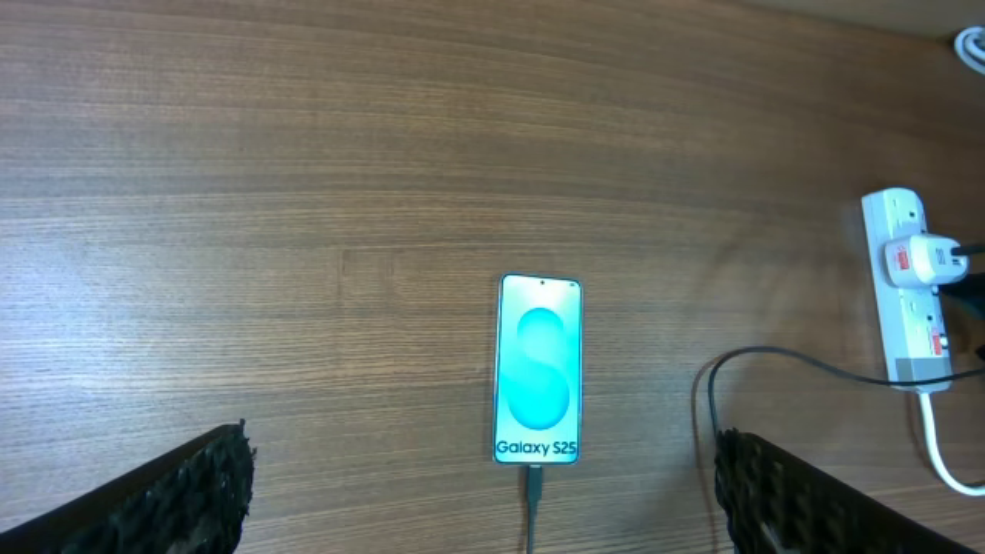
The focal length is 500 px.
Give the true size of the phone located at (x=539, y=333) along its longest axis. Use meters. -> 0.145
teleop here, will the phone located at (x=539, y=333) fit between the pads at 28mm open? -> Nope
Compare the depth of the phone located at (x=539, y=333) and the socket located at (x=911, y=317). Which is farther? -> socket
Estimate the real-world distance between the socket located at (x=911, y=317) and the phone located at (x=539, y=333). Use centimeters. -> 39.0
